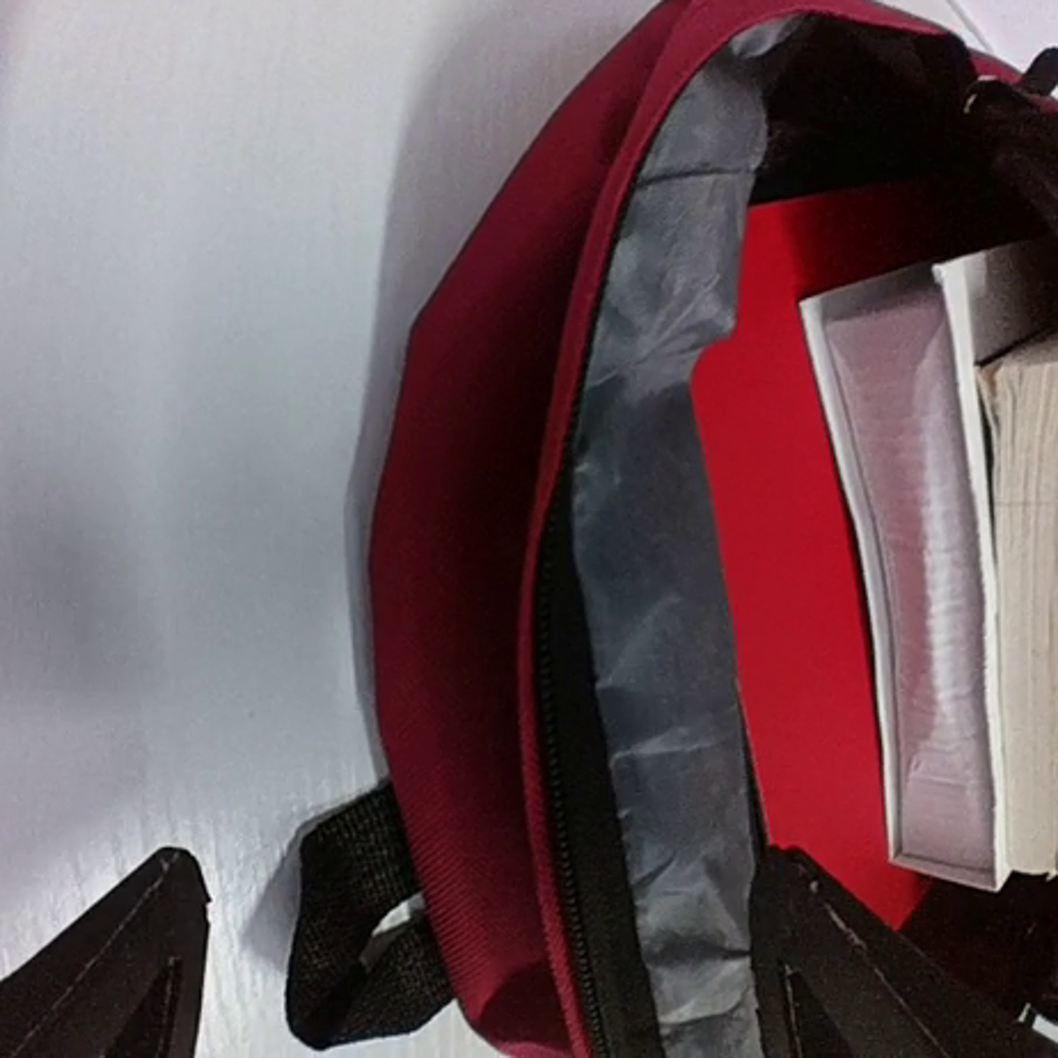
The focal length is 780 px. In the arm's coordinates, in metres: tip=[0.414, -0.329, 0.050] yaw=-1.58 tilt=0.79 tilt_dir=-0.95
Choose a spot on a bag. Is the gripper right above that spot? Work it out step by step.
Bag: pixel (566, 811)
Spot straight below the gripper: (333, 788)
Offset right in the image ≈ 0.018 m
Offset up in the image ≈ 0.005 m (as if seen from straight overhead; perspective puts the point's pixel below the landing spot)
Image right, in the arm's axes = (cos(yaw), sin(yaw)) = (cos(-1.58), sin(-1.58)) = (-0.009, -1.000)
Image up, in the arm's axes = (-sin(yaw), cos(yaw)) = (1.000, -0.009)
Move = offset right × image right + offset up × image up = 0.018 × (-0.009, -1.000) + 0.005 × (1.000, -0.009) = (0.005, -0.018) m
Goal = tip + move = (0.414, -0.329) + (0.005, -0.018) = (0.419, -0.347) m
Length of the move = √(0.005² + (-0.018)²) = 0.019 m
Lined up (within 0.02 m)? 0.019 < 0.02, so yes
